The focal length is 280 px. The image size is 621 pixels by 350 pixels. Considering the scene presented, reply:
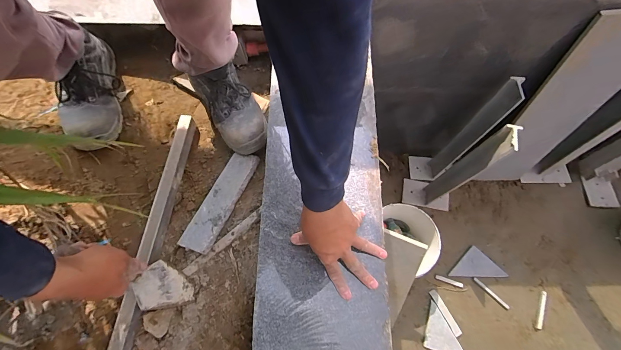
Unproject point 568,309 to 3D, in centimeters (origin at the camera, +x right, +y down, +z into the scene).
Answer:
(136.3, 70.7, 149.6)

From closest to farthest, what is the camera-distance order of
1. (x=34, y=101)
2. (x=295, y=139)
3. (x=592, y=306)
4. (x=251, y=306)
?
(x=295, y=139), (x=251, y=306), (x=34, y=101), (x=592, y=306)

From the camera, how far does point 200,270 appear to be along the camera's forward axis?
0.561 meters

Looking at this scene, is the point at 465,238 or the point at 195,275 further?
the point at 465,238

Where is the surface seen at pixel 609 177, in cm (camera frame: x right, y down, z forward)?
(179.2, 1.7, 169.9)

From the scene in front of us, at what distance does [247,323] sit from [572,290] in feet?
6.105

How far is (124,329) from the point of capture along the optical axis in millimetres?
501

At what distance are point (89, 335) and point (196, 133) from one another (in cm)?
44.9

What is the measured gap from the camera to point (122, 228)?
0.588 metres

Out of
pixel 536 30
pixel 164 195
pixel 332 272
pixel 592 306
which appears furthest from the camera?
pixel 592 306

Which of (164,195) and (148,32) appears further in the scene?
(148,32)

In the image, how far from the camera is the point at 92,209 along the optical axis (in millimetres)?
584

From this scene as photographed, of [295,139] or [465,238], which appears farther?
[465,238]

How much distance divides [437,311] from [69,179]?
1578 millimetres

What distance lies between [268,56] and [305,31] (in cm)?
62.7

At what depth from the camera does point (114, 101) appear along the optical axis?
67.4 centimetres

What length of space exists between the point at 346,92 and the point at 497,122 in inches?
44.56

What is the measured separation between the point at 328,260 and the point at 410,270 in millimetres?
804

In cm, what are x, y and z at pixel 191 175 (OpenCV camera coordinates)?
(-27.3, 0.0, 65.0)

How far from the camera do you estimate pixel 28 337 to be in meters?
0.479

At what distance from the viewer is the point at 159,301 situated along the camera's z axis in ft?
1.663

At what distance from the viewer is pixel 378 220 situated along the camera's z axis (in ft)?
1.621

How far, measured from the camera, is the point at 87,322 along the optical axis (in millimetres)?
515
